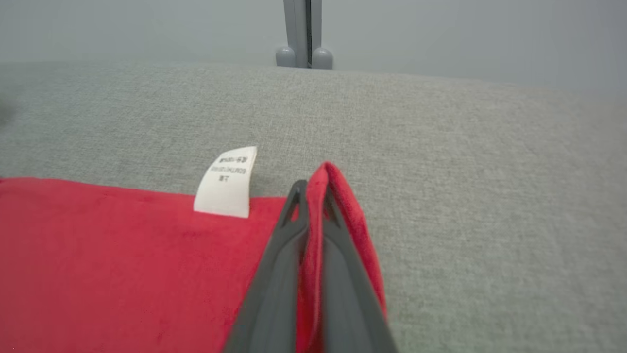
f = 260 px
Input: Answer this for the image: the surface at [437, 248] closer to the camera than the surface at [212, 152]?
Output: yep
Input: Which of the surface at [104, 306] and the surface at [163, 170] is at the greater distance from the camera? Answer in a sentence.
Output: It's the surface at [163, 170].
Input: between the surface at [317, 136] and the surface at [578, 278] which is further from camera
Answer in a sentence.
Output: I'd go with the surface at [317, 136].
Input: What's the camera depth reading for the surface at [403, 178], in millimetres? Answer in a sentence.
Output: Its depth is about 140 mm.
